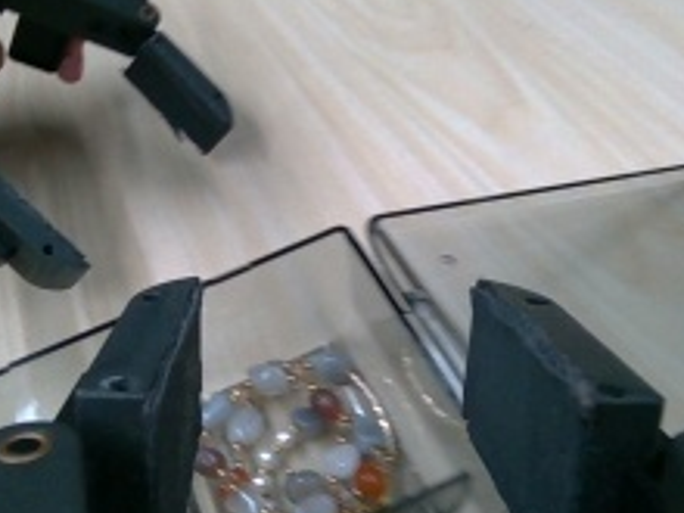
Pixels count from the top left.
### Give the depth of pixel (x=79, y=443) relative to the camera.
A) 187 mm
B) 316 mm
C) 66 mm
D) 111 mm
C

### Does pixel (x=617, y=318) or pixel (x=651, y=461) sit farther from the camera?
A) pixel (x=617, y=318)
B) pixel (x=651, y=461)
A

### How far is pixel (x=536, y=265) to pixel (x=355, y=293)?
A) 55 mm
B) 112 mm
A

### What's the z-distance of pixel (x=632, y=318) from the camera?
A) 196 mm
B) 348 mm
A

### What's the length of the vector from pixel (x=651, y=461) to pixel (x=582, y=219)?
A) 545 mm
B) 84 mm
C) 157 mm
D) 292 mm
C

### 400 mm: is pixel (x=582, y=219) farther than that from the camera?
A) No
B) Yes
A

